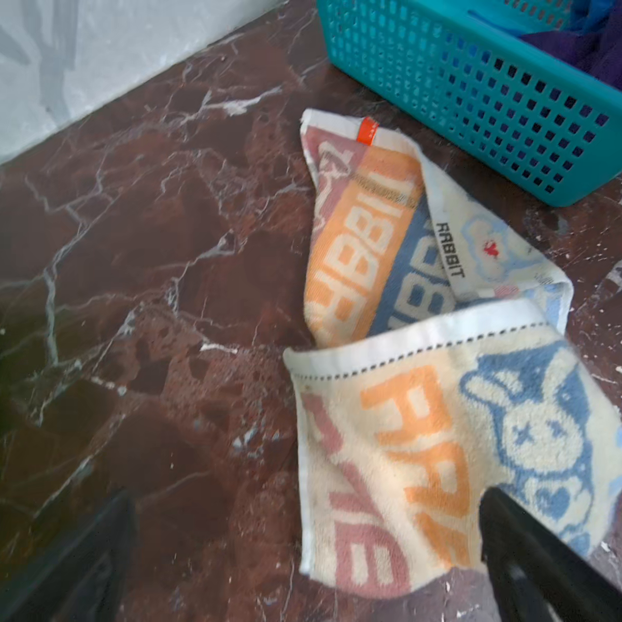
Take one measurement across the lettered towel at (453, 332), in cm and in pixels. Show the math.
Real span ≈ 25.7 cm
Endpoints: (441, 170), (471, 566)
Span in the image = √((471 - 441)² + (566 - 170)²) = 397 px
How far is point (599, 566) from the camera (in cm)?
19.7
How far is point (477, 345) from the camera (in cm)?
16.8
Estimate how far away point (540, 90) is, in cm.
23.5
